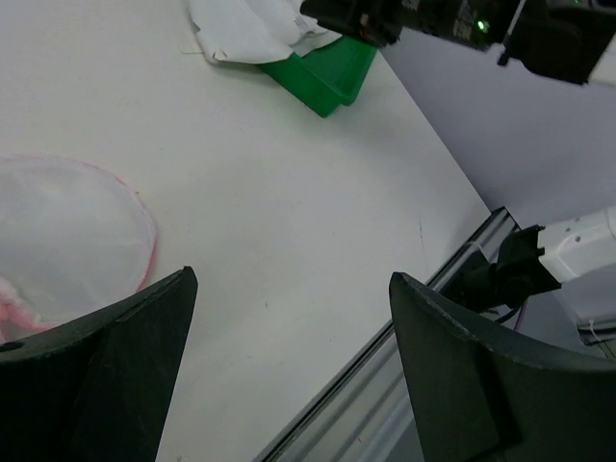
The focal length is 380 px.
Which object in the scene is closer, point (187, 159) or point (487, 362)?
point (487, 362)

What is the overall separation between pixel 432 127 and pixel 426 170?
0.581 ft

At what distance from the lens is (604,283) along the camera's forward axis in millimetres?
721

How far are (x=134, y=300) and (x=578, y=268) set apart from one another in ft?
1.647

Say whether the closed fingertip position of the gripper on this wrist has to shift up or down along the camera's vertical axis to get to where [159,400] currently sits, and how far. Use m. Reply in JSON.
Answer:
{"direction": "down", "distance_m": 0.033}

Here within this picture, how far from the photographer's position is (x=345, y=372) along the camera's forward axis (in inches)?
17.02

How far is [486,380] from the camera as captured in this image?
0.071 m

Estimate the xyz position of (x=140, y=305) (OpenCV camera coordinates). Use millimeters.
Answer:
(-46, 20, 104)

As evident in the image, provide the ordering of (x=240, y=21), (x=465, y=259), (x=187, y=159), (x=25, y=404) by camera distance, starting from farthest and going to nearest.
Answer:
(x=465, y=259), (x=240, y=21), (x=187, y=159), (x=25, y=404)

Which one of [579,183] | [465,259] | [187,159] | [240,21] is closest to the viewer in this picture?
[187,159]

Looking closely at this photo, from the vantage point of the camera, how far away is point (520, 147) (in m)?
0.719

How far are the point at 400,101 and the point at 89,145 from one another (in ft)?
1.877

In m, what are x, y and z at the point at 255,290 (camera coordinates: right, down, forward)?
(-0.056, 0.062, 0.413)

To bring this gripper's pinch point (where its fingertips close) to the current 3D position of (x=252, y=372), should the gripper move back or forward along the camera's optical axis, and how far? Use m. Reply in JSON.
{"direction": "forward", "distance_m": 0.227}

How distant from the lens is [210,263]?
0.397 metres

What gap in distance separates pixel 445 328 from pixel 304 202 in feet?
1.369

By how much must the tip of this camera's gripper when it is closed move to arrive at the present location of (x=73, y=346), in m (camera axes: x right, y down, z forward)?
(-0.041, 0.005, -0.074)

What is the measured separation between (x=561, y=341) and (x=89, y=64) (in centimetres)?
87.6

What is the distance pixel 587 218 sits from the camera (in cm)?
44.4

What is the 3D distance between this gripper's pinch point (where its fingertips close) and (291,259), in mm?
305

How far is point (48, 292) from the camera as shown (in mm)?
311

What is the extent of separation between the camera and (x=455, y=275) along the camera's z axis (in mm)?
598

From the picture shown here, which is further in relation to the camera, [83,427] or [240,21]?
[240,21]

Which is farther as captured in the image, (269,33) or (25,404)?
(269,33)

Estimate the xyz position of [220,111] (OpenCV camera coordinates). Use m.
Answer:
(-0.111, -0.159, 0.488)

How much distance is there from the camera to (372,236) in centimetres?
54.6

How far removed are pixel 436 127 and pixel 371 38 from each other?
1.534ft
